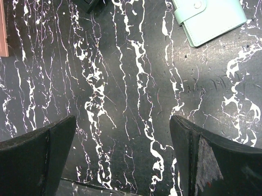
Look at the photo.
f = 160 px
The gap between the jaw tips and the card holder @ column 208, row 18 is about 20 centimeters.
